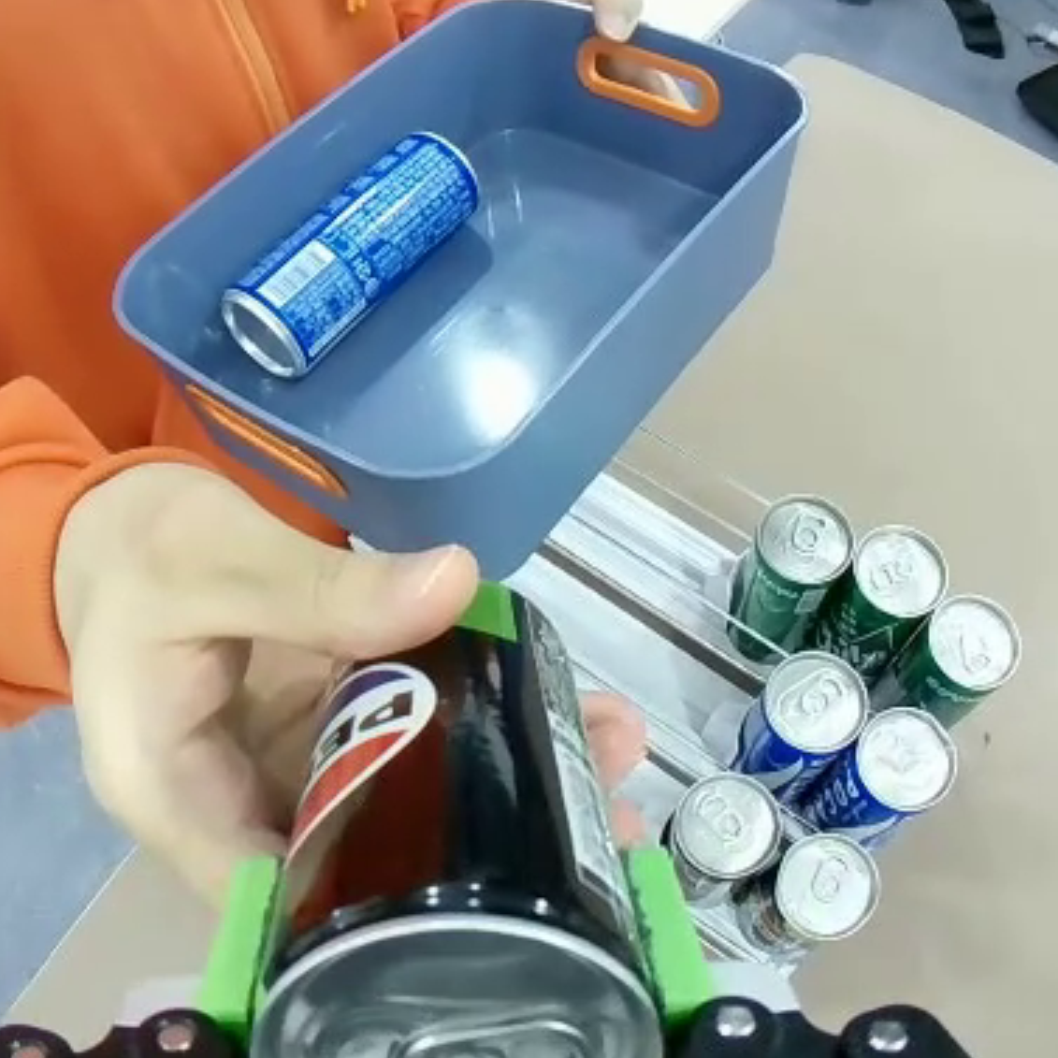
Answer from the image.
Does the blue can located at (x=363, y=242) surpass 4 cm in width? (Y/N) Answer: Y
